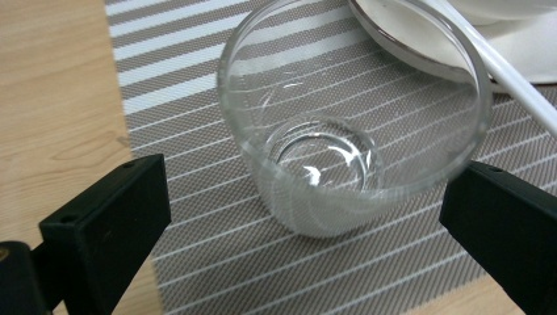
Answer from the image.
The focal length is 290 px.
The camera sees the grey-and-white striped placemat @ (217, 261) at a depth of 0.139 m.
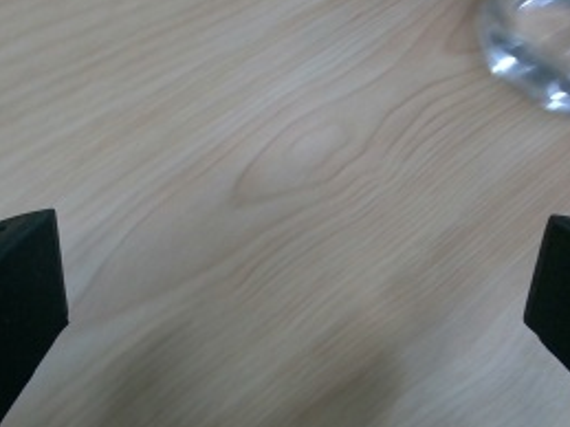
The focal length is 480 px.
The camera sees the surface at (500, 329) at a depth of 0.135 m.
